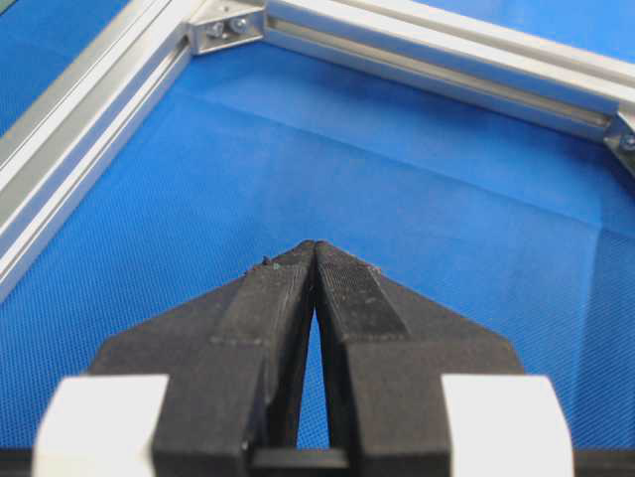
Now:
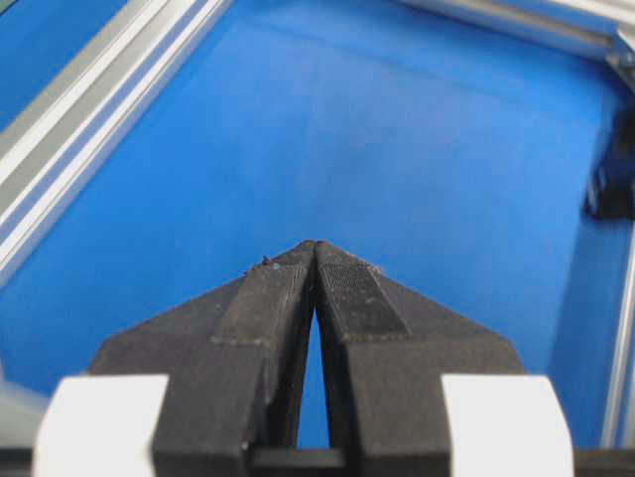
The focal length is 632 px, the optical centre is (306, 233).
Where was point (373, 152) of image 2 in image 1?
hidden
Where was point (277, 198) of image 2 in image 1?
hidden
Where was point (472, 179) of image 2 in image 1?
[453, 304]
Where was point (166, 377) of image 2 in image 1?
on the gripper
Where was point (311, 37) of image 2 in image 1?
[263, 120]
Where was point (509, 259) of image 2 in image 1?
hidden
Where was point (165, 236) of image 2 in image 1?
hidden
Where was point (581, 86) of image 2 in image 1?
[579, 176]
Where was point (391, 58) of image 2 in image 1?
[356, 145]
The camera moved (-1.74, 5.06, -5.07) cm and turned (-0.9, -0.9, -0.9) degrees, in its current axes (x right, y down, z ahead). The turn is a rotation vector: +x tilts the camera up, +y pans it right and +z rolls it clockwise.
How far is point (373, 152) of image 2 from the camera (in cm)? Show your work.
Match in image 1: hidden, so can't triangulate
Estimated depth ≈ 30.4 cm
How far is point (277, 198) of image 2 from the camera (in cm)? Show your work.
Match in image 1: hidden, so can't triangulate
Estimated depth ≈ 28.5 cm
